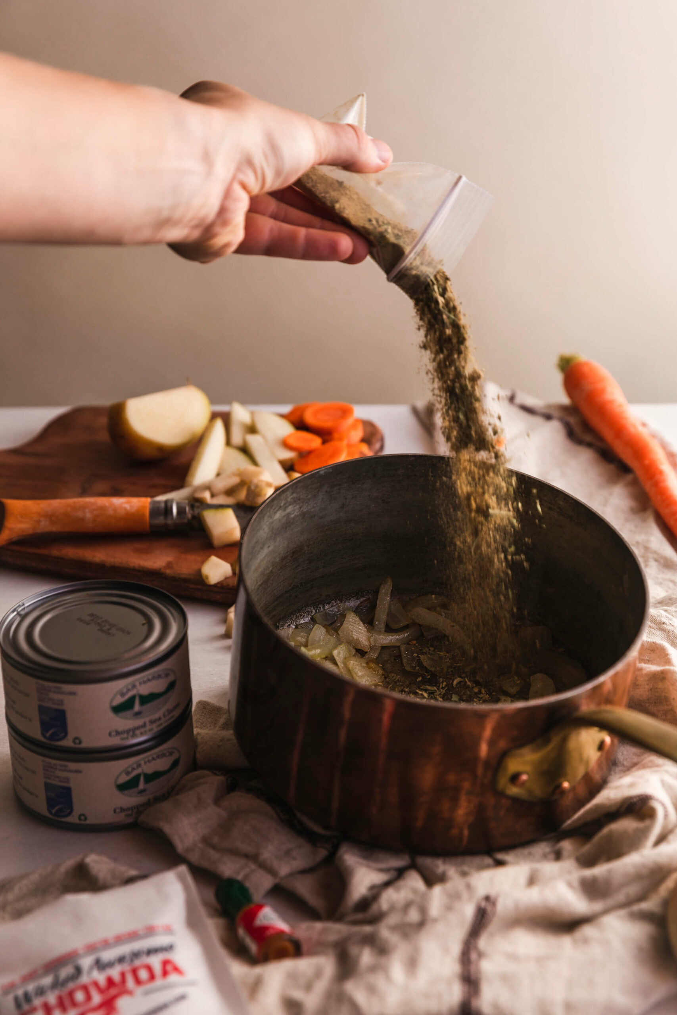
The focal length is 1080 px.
What's the distance to the point at (470, 739) from the camera position? 42.2 cm
From where the camera sits, does the small hot sauce bottle at (256, 923) lie nearer than the plastic zip-top bag at (400, 208)? yes
Range to the point at (624, 476)? 83.6 cm
